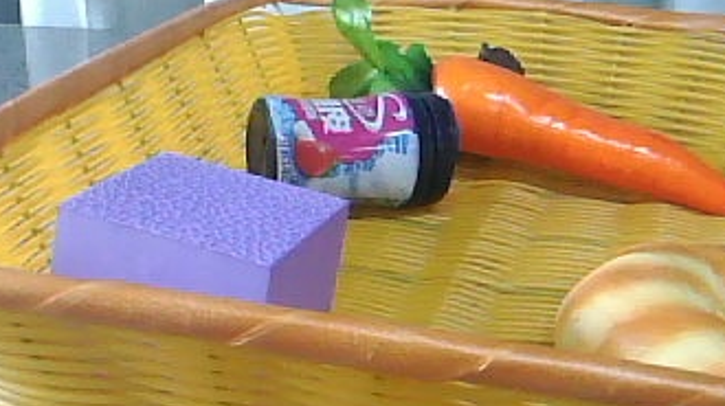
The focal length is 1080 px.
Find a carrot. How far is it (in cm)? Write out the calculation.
Location: (512, 119)
Opposite edges: (446, 98), (710, 165)
Apparent size = √((710 − 446)² + (165 − 98)²) = 272 px
Actual size ≈ 11.2 cm
Distance from the camera = focal length × actual size / apparent size = 1080 × 11.2 / 272 = 44.5 cm
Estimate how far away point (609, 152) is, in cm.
45.2
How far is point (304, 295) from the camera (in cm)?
29.3
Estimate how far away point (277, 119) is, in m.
0.422
